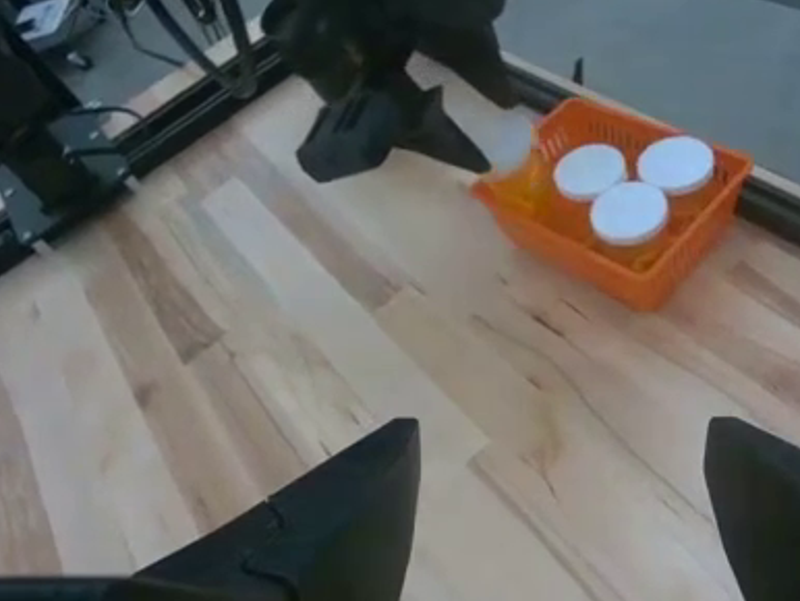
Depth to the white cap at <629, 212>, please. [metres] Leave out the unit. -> 0.394
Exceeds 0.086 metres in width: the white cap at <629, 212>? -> nope
